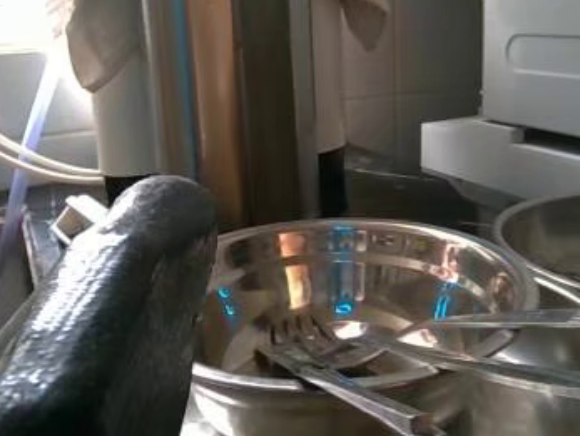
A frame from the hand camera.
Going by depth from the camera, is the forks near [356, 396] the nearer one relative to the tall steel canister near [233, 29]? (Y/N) Y.
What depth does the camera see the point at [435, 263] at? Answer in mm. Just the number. 269
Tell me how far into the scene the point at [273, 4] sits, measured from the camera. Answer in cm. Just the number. 40.0
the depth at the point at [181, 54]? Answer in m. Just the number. 0.400
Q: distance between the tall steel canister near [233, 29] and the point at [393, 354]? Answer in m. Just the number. 0.234
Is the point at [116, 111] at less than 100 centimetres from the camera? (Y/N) Y.
